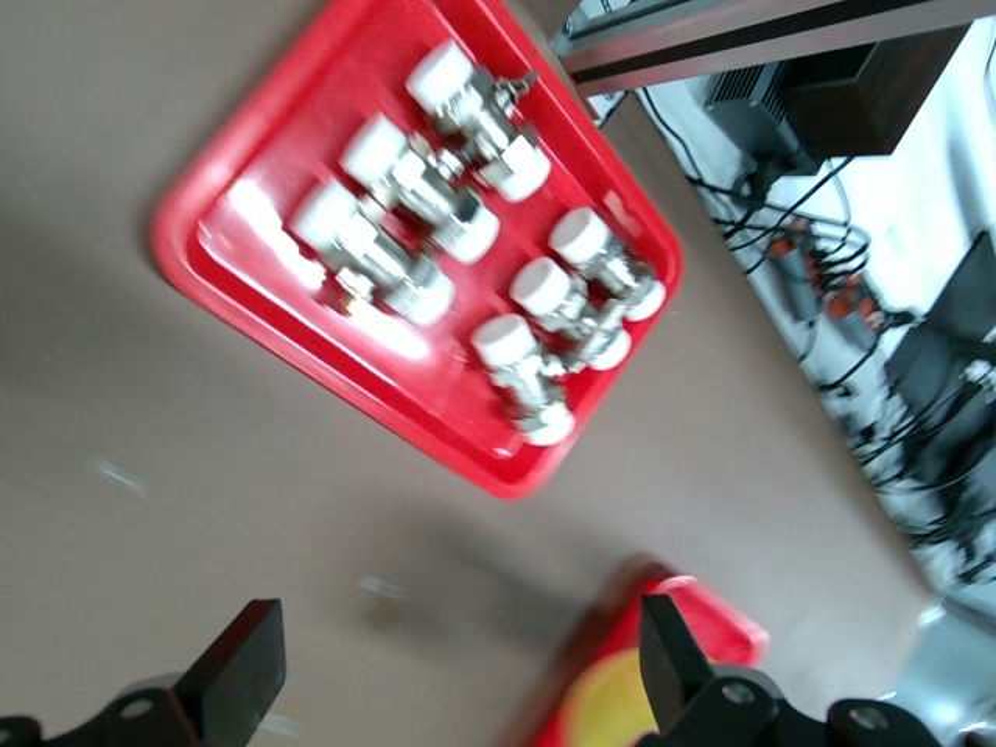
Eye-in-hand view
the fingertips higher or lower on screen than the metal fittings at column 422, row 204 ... lower
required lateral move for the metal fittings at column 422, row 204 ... left
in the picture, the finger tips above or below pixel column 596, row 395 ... below
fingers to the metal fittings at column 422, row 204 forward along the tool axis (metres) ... 0.23
